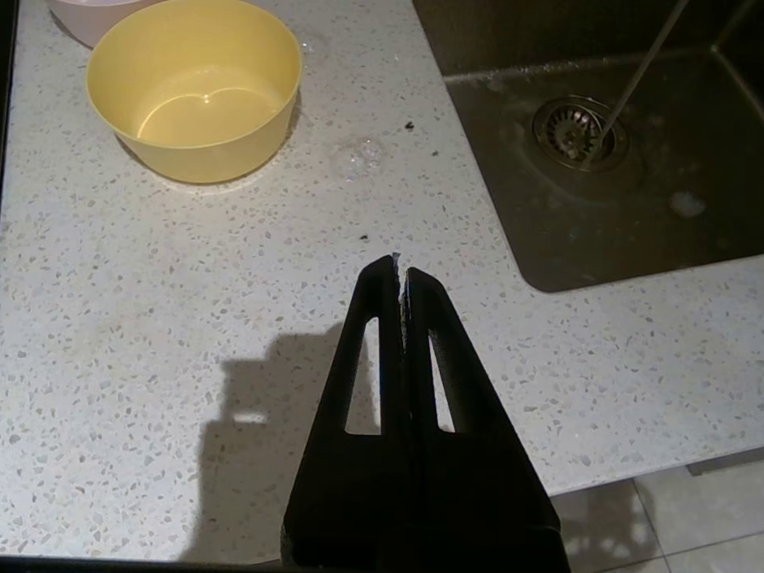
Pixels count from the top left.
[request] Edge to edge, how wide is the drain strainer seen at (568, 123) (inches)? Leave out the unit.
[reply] 4.5
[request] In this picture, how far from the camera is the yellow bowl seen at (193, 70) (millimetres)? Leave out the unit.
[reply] 365
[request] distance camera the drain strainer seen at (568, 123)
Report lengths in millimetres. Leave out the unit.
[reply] 652
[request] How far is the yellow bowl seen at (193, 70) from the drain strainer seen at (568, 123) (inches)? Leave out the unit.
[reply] 18.9
